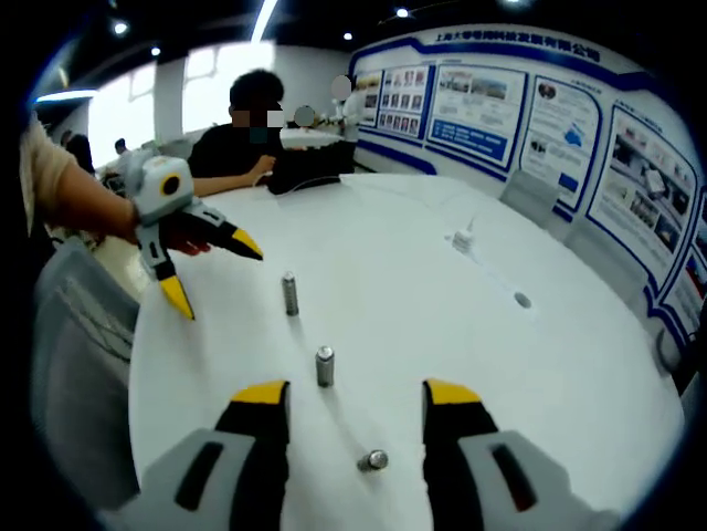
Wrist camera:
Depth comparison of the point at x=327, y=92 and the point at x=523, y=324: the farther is the point at x=327, y=92.
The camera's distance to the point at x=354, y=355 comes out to 24 cm.
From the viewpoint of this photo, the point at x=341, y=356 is 24 cm away.
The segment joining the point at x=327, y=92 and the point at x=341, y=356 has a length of 480 cm.
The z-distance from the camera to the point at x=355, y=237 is 43 cm.
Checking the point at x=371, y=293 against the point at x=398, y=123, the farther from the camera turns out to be the point at x=398, y=123.
